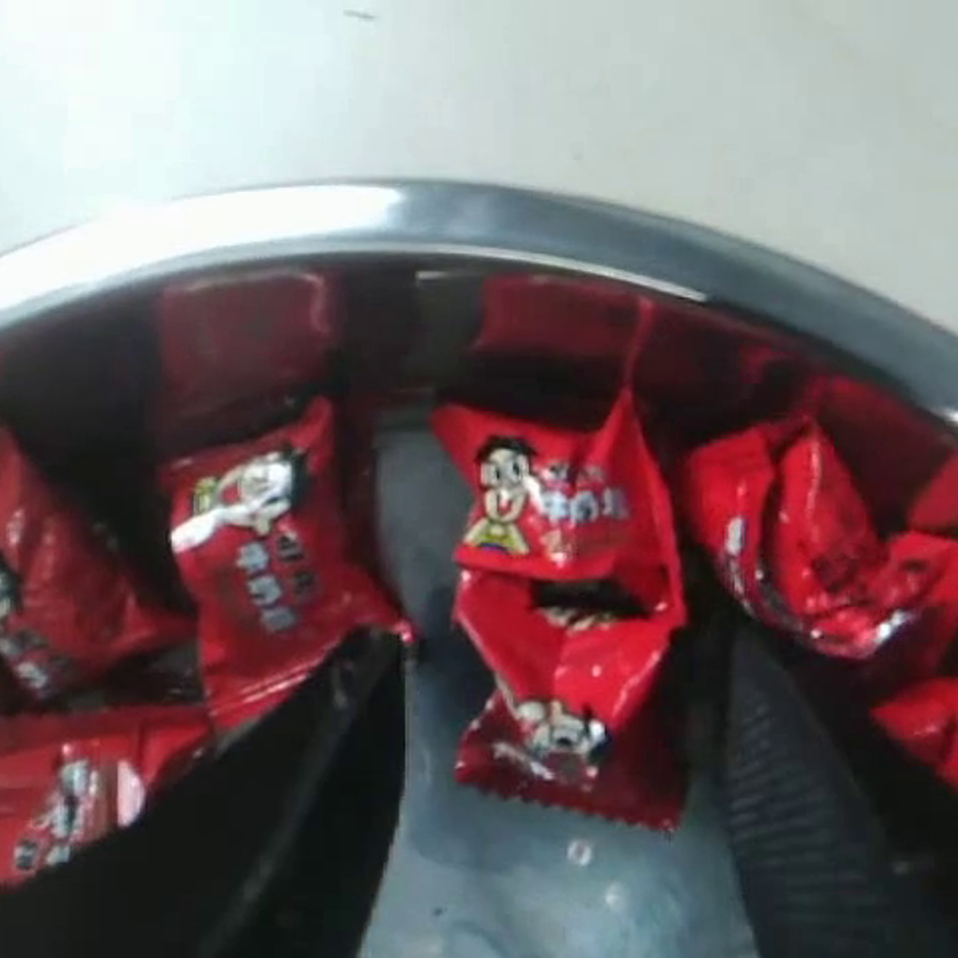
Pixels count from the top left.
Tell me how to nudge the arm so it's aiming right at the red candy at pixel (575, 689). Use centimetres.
Move 0.0 centimetres right and 0.4 centimetres up to align with the red candy at pixel (575, 689).
